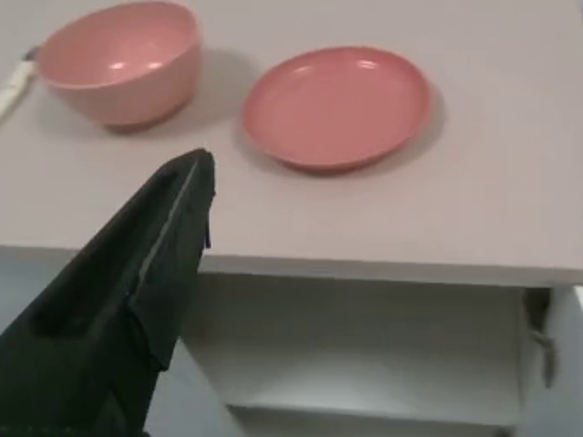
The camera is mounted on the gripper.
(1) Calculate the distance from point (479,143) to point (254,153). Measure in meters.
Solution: I get 0.195 meters.
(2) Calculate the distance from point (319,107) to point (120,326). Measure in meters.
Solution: I get 0.454 meters.
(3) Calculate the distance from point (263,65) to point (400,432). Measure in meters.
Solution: I get 0.659 meters.
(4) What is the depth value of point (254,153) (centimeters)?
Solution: 50.0 centimeters, roughly.
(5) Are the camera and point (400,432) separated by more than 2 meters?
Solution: no
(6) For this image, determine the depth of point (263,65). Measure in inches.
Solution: Looks like 23.2 inches.
